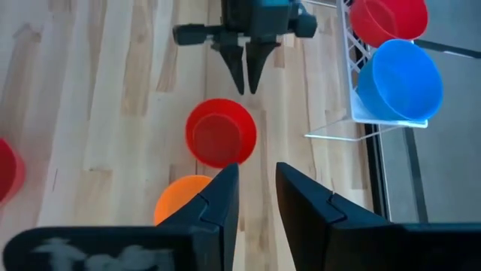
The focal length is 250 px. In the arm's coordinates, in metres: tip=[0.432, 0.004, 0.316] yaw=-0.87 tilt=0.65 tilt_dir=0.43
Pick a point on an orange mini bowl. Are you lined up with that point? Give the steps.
Orange mini bowl: pixel (188, 185)
Going straight down, the gripper lands at: (206, 194)
Error right in the image ≈ -0.032 m
Error up in the image ≈ 0.014 m
Image right, in the arm's axes = (cos(yaw), sin(yaw)) = (cos(-0.87), sin(-0.87)) = (0.645, -0.764)
Image up, in the arm's axes = (-sin(yaw), cos(yaw)) = (0.764, 0.645)
Move = error right * image right + error up * image up = -0.032 * (0.645, -0.764) + 0.014 * (0.764, 0.645) = (-0.010, 0.033) m
Goal = tip + move = (0.432, 0.004) + (-0.010, 0.033) = (0.422, 0.037) m
Distance to move = sqrt((-0.010)^2 + 0.033^2) = 0.034 m
Lined up (within 0.02 m)? 0.034 >= 0.02, so no
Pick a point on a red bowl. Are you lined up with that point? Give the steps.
Red bowl: pixel (221, 132)
Going straight down, the gripper lands at: (206, 194)
Error right in the image ≈ 0.022 m
Error up in the image ≈ 0.110 m
Image right, in the arm's axes = (cos(yaw), sin(yaw)) = (cos(-0.87), sin(-0.87)) = (0.645, -0.764)
Image up, in the arm's axes = (-sin(yaw), cos(yaw)) = (0.764, 0.645)
Move = error right * image right + error up * image up = 0.022 * (0.645, -0.764) + 0.110 * (0.764, 0.645) = (0.098, 0.054) m
Goal = tip + move = (0.432, 0.004) + (0.098, 0.054) = (0.530, 0.058) m
Distance to move = sqrt(0.098^2 + 0.054^2) = 0.112 m
Lined up (within 0.02 m)? 0.112 >= 0.02, so no
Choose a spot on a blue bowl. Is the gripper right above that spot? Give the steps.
Blue bowl: pixel (400, 83)
Going straight down, the gripper lands at: (206, 194)
Error right in the image ≈ 0.282 m
Error up in the image ≈ 0.168 m
Image right, in the arm's axes = (cos(yaw), sin(yaw)) = (cos(-0.87), sin(-0.87)) = (0.645, -0.764)
Image up, in the arm's axes = (-sin(yaw), cos(yaw)) = (0.764, 0.645)
Move = error right * image right + error up * image up = 0.282 * (0.645, -0.764) + 0.168 * (0.764, 0.645) = (0.310, -0.107) m
Goal = tip + move = (0.432, 0.004) + (0.310, -0.107) = (0.742, -0.103) m
Distance to move = sqrt(0.310^2 + (-0.107)^2) = 0.328 m
Lined up (within 0.02 m)? 0.328 >= 0.02, so no
